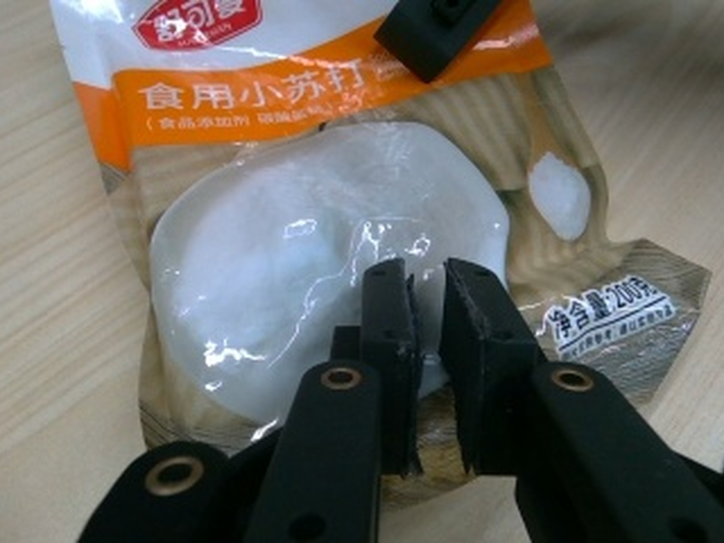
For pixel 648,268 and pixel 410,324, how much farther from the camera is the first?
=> 4.7 cm
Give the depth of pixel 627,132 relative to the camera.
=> 17.1 cm
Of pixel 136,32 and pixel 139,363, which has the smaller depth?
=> Pixel 139,363
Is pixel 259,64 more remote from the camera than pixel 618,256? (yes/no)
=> Yes
